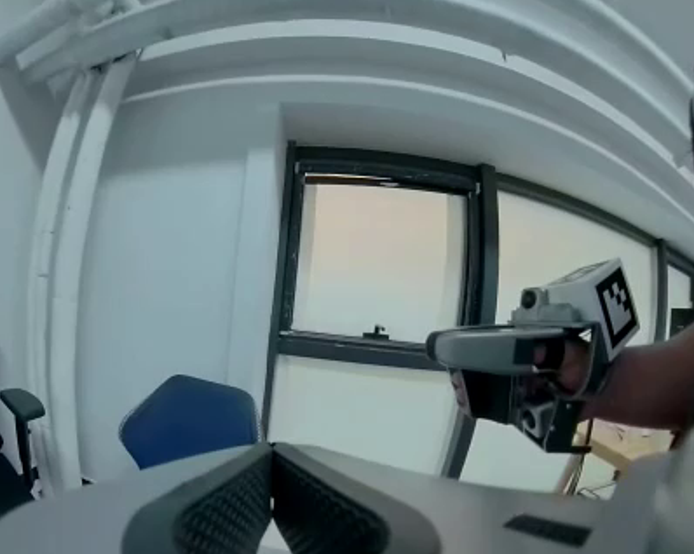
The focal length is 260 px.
The direct distance between the blue chair near 187,420 and point 342,358 works out to 67 cm.
Measured from the camera, point 267,309 is 89 cm away.
Looking through the camera, point 342,358 is about 108 cm away.
Point 408,206 and the blue chair near 187,420 differ in depth, and the closer of them is the blue chair near 187,420.
Comparing how far point 30,401 and point 391,258 are from the camera, the farther is point 391,258.
